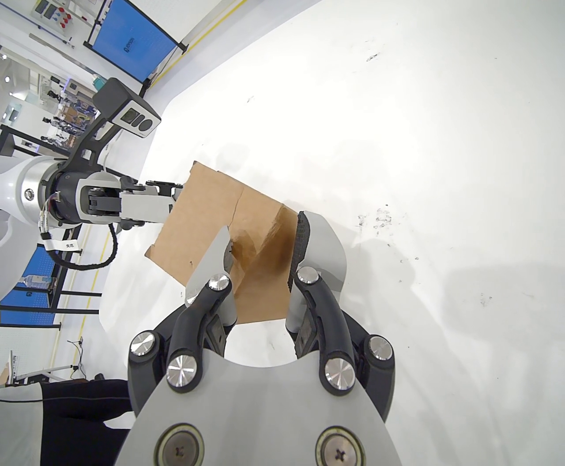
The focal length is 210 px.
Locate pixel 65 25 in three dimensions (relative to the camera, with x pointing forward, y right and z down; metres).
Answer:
(2.537, -2.816, -2.756)

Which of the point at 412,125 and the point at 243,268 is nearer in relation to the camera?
the point at 243,268

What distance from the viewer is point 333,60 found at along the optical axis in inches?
8.89

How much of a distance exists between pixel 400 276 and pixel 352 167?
95 mm

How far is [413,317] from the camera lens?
12.4 cm

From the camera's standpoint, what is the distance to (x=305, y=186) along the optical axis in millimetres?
205

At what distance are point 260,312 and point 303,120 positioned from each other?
201 millimetres

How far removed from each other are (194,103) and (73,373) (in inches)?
124.18

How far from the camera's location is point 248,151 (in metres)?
0.279

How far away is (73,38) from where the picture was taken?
8.734 feet

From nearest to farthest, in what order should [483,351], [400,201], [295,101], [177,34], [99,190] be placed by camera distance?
[483,351], [400,201], [99,190], [295,101], [177,34]

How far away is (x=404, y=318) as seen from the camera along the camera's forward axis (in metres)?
0.127

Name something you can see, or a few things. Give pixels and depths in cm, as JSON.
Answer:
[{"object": "carton", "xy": [206, 215], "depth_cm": 13.1}]

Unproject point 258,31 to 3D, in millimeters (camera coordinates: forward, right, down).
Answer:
(1643, -103, -1576)

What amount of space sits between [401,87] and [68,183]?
1.039 ft

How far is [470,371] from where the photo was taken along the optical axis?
10.0 centimetres

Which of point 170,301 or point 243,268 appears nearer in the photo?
point 243,268

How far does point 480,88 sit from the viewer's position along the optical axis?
12.9 cm
